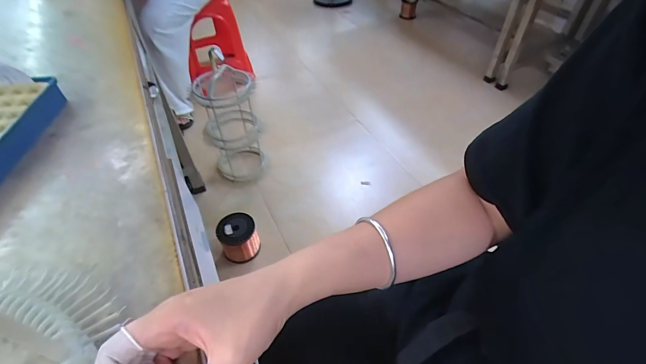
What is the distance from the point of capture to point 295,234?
49.05 inches

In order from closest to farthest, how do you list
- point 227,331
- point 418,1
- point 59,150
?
point 227,331, point 59,150, point 418,1

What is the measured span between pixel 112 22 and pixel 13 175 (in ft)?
1.49

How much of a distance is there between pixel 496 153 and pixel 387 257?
125mm

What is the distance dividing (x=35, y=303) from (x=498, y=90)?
1893 millimetres

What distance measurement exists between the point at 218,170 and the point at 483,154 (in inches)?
52.11

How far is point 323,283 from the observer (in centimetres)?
25.1

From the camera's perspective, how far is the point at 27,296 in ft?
0.81

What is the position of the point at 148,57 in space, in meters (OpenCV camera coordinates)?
(-0.866, -0.617, 1.651)

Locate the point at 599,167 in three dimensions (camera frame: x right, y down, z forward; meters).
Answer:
(0.172, -0.009, 0.208)

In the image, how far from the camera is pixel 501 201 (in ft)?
0.91

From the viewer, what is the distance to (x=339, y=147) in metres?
1.48

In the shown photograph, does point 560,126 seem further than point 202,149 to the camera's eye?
No

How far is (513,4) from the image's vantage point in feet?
4.70

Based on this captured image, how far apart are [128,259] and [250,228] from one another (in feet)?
2.73

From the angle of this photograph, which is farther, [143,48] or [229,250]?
[143,48]

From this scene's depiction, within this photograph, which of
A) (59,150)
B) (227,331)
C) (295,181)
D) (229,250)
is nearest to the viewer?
(227,331)

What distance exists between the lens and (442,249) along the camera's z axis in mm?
288

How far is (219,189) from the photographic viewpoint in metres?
1.46

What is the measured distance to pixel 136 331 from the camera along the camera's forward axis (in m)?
0.20

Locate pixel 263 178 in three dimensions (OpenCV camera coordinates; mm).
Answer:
(-261, -16, 1461)

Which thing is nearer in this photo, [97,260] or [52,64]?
[97,260]

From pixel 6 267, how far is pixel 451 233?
40.4 cm
